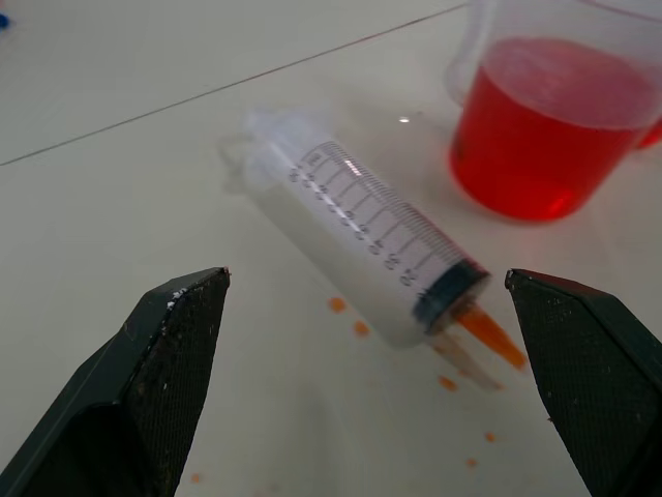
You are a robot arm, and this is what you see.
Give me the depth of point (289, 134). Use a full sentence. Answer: Measured from the camera, point (289, 134) is 21.0 centimeters away.
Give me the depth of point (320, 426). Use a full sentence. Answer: Measured from the camera, point (320, 426) is 14.1 centimeters away.
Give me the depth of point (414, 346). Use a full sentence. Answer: Measured from the camera, point (414, 346) is 16.7 centimeters away.
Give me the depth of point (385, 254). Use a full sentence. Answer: Measured from the camera, point (385, 254) is 17.4 centimeters away.
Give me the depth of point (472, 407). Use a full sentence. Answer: Measured from the camera, point (472, 407) is 14.9 centimeters away.
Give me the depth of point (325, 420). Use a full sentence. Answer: Measured from the camera, point (325, 420) is 14.2 centimeters away.
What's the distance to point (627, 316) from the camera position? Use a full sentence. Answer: Point (627, 316) lies at roughly 6.9 centimeters from the camera.
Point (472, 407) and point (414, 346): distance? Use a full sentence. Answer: The estimated distance from point (414, 346) to point (472, 407) is 3.1 centimeters.
